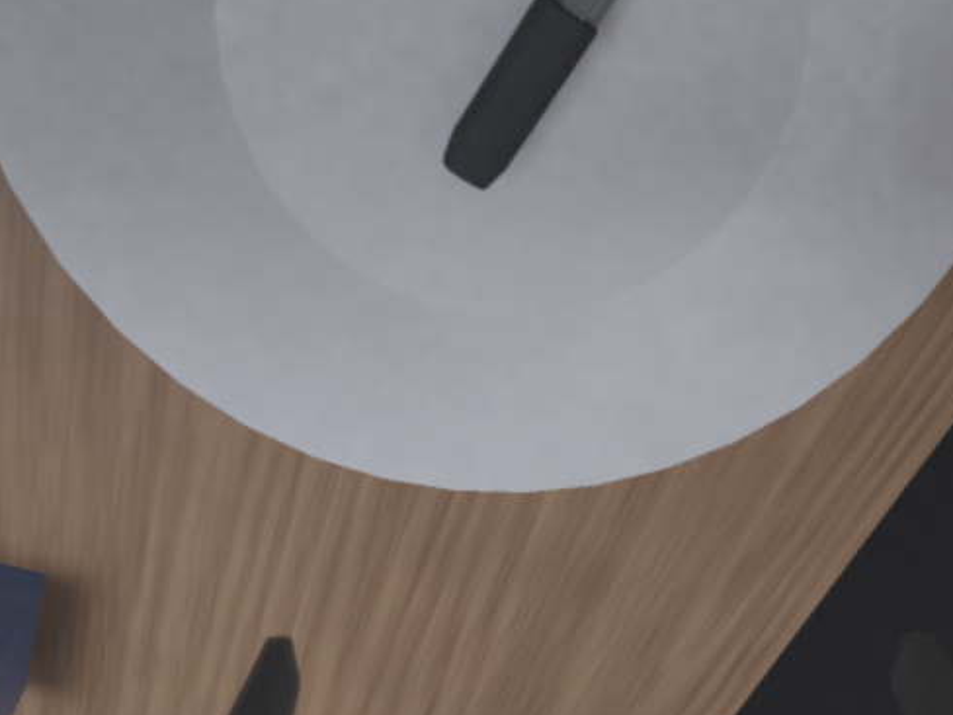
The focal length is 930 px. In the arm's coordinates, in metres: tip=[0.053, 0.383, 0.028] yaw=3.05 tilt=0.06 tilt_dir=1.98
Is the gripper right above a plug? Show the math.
Plug: at (539, 57)
Where the gripper would land: (543, 238)
Offset right in the image ≈ -0.002 m
Offset up in the image ≈ 0.046 m
Image right, in the arm's axes = (cos(yaw), sin(yaw)) = (cos(3.05), sin(3.05)) = (-0.996, 0.091)
Image up, in the arm's axes = (-sin(yaw), cos(yaw)) = (-0.091, -0.996)
Move = offset right × image right + offset up × image up = -0.002 × (-0.996, 0.091) + 0.046 × (-0.091, -0.996) = (-0.002, -0.046) m
New position = tip + move = (0.053, 0.383) + (-0.002, -0.046) = (0.051, 0.337) m
Distance to move = √((-0.002)² + (-0.046)²) = 0.046 m
Lined up (within 0.02 m)? 0.046 ≥ 0.02, so no
